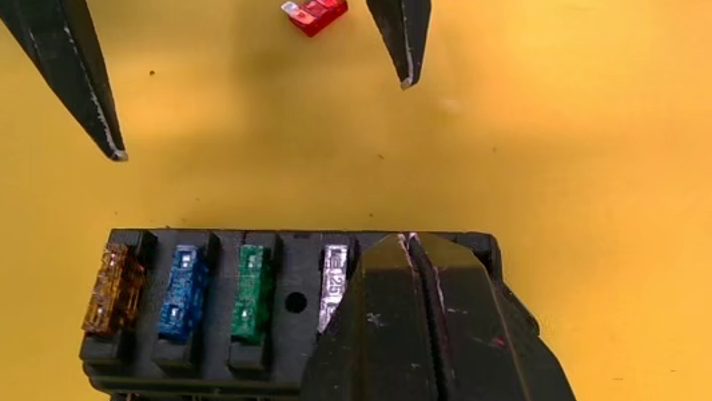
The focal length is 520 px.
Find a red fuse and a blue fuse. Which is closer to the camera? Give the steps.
Red fuse: pixel (325, 7), depth ≈ 18.1 cm
Blue fuse: pixel (182, 308), depth ≈ 10.8 cm
Compare the depths: 10.8 < 18.1
Answer: blue fuse
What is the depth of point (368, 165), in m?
0.16
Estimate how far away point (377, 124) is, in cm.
16.5
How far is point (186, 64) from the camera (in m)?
0.18
